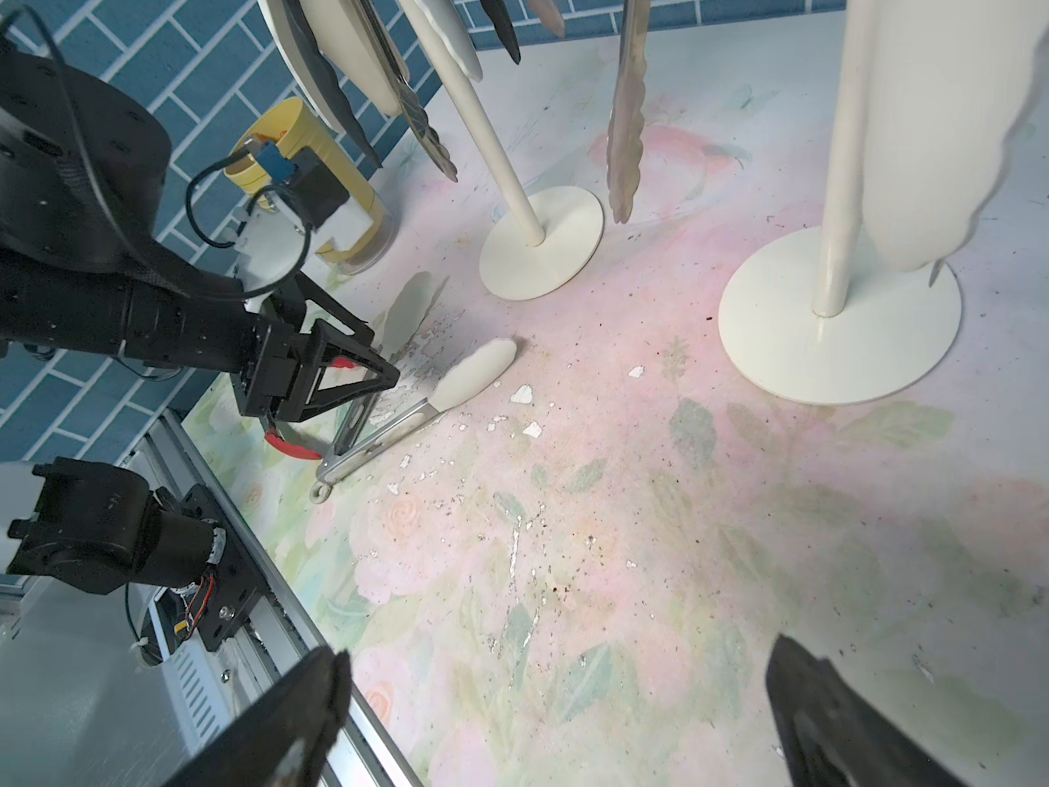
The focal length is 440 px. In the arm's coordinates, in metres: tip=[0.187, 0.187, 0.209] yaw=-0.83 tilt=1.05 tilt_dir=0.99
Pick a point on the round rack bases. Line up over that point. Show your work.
Round rack bases: at (541, 250)
Going straight down, the gripper lands at: (685, 681)
Offset right in the image ≈ -0.086 m
Offset up in the image ≈ 0.358 m
Image right, in the arm's axes = (cos(yaw), sin(yaw)) = (cos(-0.83), sin(-0.83)) = (0.675, -0.738)
Image up, in the arm's axes = (-sin(yaw), cos(yaw)) = (0.738, 0.675)
Move = offset right · image right + offset up · image up = -0.086 · (0.675, -0.738) + 0.358 · (0.738, 0.675) = (0.206, 0.305) m
New position = tip + move = (0.187, 0.187) + (0.206, 0.305) = (0.393, 0.492) m
Length of the move = √(0.206² + 0.305²) = 0.368 m
Already lined up (within 0.02 m)? 0.368 ≥ 0.02, so no
